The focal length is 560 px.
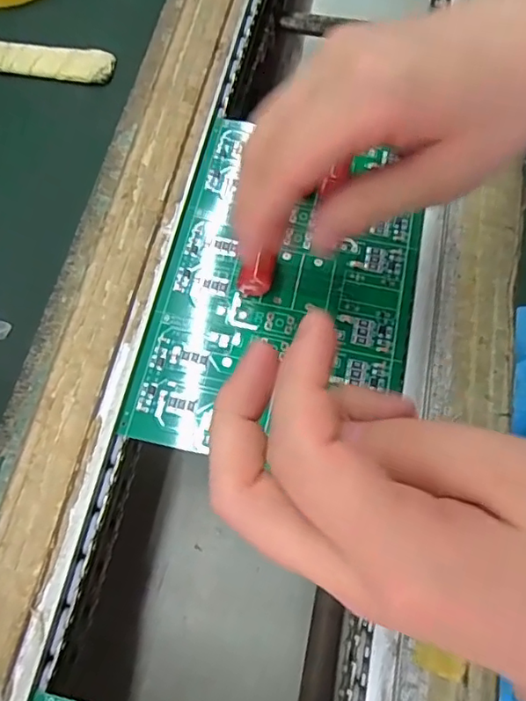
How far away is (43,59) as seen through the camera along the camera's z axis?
1.039 ft

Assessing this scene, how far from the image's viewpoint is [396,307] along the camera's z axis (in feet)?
0.928

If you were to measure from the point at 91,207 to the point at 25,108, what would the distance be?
0.289ft

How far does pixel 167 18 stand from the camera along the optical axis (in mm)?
328

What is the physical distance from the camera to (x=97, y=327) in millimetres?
268

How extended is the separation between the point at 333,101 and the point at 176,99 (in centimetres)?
16.9

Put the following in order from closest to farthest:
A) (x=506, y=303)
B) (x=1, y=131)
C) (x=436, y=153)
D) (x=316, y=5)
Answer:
(x=436, y=153) → (x=506, y=303) → (x=1, y=131) → (x=316, y=5)

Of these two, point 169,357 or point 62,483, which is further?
point 169,357

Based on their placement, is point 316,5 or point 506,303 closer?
point 506,303

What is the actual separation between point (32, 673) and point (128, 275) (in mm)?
171

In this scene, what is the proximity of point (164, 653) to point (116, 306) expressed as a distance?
194 millimetres

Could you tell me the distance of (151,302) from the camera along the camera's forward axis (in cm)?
27.9

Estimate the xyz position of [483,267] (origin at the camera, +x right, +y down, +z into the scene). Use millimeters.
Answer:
(108, -42, 277)

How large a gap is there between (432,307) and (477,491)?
0.140m

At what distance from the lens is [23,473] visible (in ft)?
0.808

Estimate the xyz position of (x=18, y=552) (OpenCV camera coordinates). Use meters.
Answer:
(-0.100, 0.082, 0.236)

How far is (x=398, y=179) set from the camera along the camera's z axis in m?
0.190

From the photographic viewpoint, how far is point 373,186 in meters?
0.192

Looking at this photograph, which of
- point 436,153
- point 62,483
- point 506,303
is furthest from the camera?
point 506,303

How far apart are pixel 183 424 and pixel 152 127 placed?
0.164 meters

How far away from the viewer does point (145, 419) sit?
0.867ft

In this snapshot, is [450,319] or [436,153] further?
[450,319]

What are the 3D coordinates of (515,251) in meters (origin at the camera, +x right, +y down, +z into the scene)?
(0.126, -0.050, 0.281)
